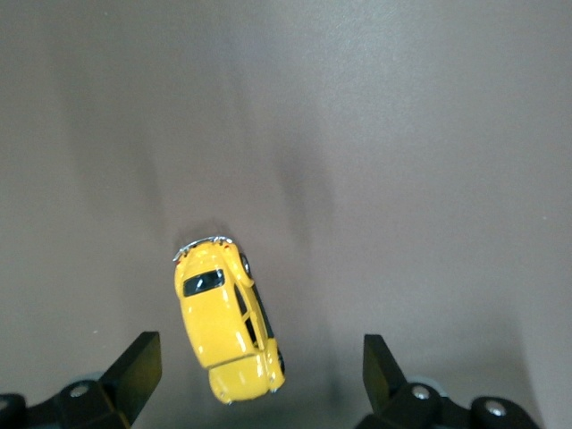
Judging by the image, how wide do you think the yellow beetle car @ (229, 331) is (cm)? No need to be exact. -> 5
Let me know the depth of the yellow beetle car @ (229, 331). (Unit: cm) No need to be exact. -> 20
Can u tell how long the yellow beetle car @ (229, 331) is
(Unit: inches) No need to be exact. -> 4
